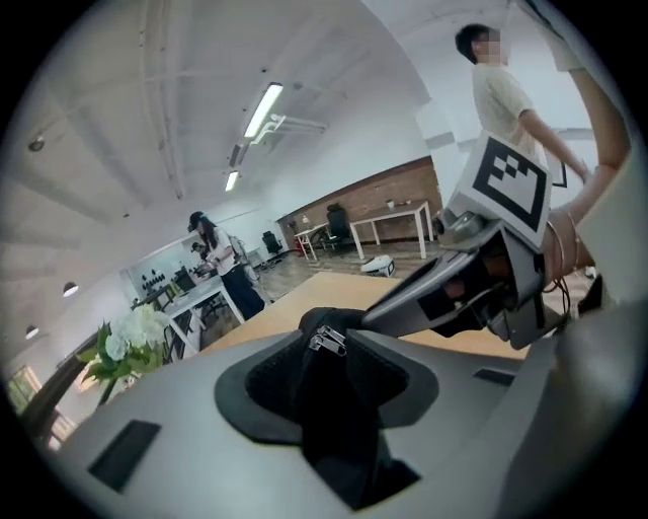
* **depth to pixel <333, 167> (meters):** 3.03
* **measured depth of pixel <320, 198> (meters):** 3.68
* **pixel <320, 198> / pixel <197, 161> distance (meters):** 3.24
